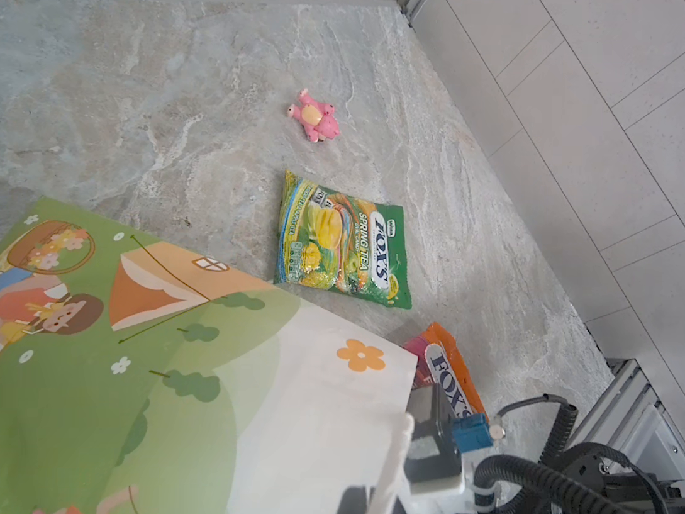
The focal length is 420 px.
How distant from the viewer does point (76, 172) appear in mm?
400

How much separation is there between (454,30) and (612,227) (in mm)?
423

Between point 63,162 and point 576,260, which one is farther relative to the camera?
point 576,260

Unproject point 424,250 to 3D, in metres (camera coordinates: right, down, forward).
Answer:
(0.111, -0.008, 0.559)

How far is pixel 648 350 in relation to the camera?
658 mm

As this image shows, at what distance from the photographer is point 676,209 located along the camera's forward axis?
0.576m

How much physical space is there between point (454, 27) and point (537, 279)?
44.8 cm

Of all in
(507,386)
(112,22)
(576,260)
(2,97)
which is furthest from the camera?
(576,260)

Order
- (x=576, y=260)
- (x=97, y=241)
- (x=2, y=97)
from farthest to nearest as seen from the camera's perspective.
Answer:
(x=576, y=260) > (x=2, y=97) > (x=97, y=241)

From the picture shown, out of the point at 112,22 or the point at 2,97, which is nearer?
the point at 2,97

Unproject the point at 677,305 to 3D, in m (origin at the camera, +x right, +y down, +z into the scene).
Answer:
(0.508, 0.069, 0.610)

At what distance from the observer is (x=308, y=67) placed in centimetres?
58.7

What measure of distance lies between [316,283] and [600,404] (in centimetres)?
46.5

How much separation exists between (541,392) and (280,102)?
1.637ft

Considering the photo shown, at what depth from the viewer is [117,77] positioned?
1.489ft

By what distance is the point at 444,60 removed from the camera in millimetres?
786

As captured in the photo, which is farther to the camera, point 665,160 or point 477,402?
point 665,160

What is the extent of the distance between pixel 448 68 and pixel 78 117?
0.617 meters

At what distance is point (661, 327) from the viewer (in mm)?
635

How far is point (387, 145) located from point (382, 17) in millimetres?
257

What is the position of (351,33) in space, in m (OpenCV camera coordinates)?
(0.015, -0.327, 0.660)

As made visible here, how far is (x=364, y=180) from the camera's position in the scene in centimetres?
55.6

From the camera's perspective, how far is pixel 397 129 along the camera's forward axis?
0.625 meters
